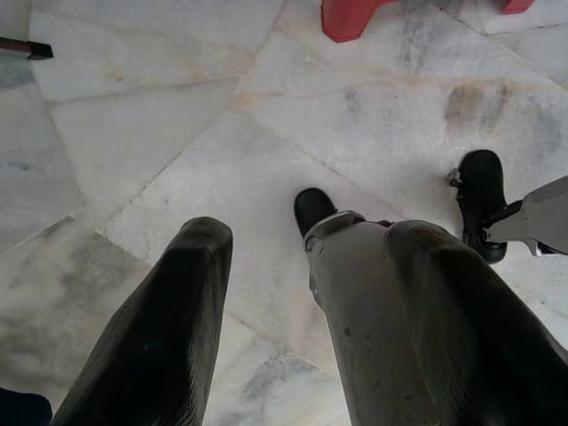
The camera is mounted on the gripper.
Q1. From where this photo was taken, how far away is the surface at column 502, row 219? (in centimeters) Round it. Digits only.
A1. 50

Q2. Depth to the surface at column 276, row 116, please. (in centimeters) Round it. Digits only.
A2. 61

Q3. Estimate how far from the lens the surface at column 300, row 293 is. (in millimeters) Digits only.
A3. 639

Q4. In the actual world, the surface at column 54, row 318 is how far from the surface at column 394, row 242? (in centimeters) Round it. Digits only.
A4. 74

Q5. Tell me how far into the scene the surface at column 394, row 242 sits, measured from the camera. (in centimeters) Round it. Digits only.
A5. 10

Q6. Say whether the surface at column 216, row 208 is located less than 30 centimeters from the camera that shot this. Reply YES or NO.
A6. NO

